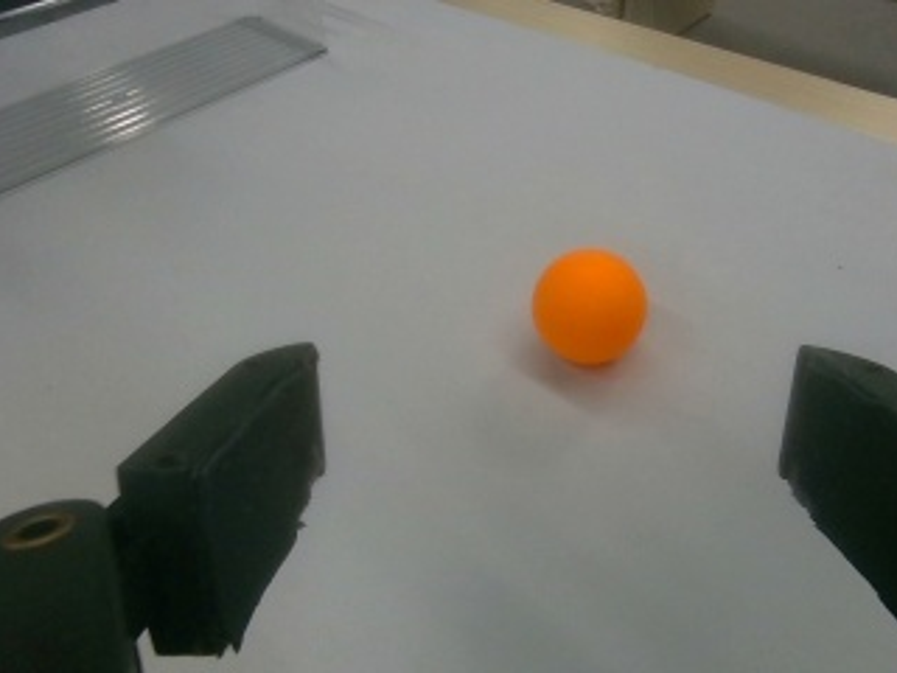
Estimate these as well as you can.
Does the orange ball stretch wider than 0.9 inches? yep
